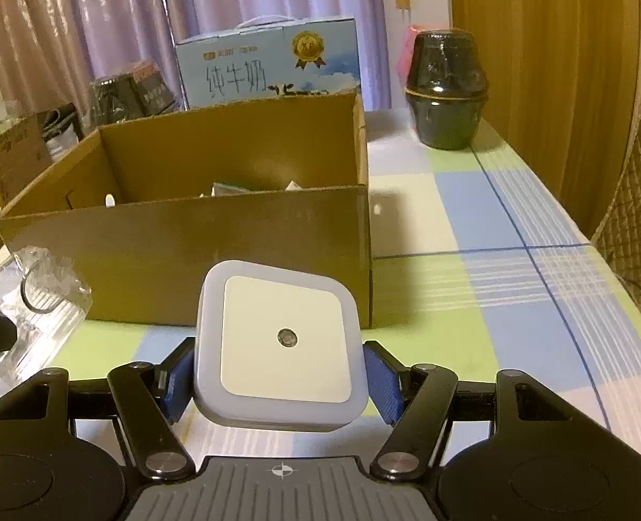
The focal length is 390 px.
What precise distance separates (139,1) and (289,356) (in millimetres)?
1672

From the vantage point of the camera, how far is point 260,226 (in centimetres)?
25.5

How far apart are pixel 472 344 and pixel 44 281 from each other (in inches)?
11.62

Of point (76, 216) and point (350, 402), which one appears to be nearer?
point (350, 402)

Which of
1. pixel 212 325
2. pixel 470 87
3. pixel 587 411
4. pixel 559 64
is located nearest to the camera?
pixel 212 325

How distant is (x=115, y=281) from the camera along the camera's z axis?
11.87 inches

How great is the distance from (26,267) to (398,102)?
1432mm

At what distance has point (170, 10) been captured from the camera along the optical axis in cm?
123.1

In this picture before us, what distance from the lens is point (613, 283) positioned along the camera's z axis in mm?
314

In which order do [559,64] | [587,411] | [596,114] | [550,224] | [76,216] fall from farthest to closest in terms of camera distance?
[596,114]
[559,64]
[550,224]
[76,216]
[587,411]

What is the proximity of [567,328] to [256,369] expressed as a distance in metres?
0.290

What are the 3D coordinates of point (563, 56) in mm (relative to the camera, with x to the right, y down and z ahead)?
(529, -421, 638)

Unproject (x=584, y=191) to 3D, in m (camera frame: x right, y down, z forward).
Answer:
(0.681, -0.167, 0.836)

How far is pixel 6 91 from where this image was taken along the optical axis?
53.55 inches

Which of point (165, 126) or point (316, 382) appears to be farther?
point (165, 126)

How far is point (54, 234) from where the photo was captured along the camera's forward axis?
27.3 centimetres

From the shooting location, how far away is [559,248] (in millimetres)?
367

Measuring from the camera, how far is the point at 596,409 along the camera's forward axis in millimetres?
220

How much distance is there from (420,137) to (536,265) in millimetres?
315

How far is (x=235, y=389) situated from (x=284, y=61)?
1.766 ft

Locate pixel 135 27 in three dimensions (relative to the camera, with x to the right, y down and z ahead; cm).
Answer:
(-72.5, -94.6, 126.3)

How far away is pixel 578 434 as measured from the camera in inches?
2.32

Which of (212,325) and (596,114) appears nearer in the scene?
(212,325)
